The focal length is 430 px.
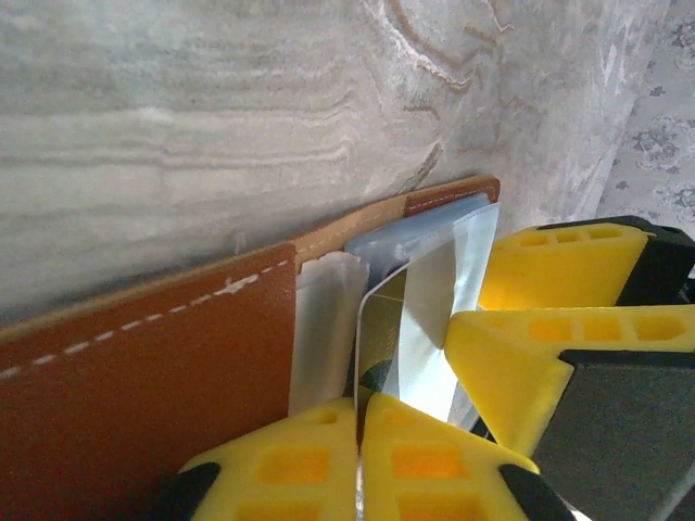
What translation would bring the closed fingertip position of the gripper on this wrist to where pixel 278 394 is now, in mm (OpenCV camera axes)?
(-14, -11, -17)

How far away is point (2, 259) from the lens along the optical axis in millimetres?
42

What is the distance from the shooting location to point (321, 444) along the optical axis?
7.0 cm

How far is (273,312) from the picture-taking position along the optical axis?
0.068 m

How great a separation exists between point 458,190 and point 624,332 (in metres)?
0.056

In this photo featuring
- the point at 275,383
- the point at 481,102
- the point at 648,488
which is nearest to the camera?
the point at 275,383

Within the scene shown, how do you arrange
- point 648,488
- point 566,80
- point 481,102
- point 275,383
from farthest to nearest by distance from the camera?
point 566,80 → point 481,102 → point 648,488 → point 275,383

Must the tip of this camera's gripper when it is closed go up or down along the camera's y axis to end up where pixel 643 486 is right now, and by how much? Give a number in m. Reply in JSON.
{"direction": "down", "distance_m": 0.018}

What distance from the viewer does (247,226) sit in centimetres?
6.7

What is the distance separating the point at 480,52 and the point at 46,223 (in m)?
0.108

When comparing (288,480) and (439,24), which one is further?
(439,24)

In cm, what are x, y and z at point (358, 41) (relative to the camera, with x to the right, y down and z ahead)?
(0.1, -3.8, 7.3)

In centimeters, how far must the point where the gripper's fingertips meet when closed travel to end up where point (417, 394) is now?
3.3

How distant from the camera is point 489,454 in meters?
0.065

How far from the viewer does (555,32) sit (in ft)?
0.513

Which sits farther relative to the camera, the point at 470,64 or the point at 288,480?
the point at 470,64

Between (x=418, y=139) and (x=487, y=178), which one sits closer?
(x=418, y=139)

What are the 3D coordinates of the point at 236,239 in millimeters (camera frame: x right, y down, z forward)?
(-18, -3, 66)

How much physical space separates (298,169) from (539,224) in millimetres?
220

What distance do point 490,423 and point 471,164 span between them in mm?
77

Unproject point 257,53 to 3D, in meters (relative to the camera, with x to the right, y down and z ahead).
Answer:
(-0.013, -0.028, 0.057)

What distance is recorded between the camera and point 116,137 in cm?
4.7

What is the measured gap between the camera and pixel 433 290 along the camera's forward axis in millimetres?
110

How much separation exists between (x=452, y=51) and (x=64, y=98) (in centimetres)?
8.5

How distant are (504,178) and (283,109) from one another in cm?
12.5

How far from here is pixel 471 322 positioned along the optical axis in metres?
0.118

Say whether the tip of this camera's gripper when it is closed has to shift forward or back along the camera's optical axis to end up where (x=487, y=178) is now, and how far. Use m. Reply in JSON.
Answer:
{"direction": "forward", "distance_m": 0.048}
